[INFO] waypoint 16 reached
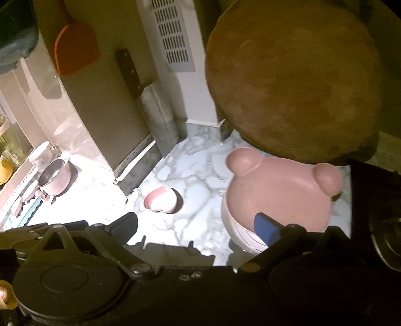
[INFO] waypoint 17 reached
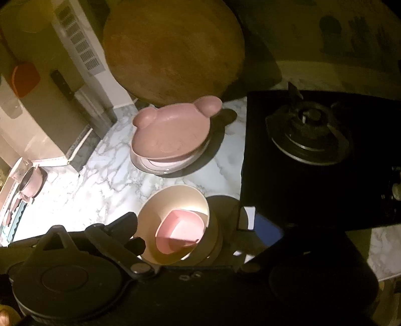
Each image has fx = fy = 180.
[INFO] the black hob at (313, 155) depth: 29.9 centimeters.
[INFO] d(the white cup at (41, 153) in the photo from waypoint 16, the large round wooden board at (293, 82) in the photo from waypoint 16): 74.2 centimeters.
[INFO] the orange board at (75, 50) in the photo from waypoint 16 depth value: 22.0 centimeters.
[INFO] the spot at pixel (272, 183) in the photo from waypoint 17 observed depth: 30.2 centimeters.
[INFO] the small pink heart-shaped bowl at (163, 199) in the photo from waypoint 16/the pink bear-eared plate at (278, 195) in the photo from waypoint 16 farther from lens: The small pink heart-shaped bowl.
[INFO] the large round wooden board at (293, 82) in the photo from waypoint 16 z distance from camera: 27.0 centimeters.
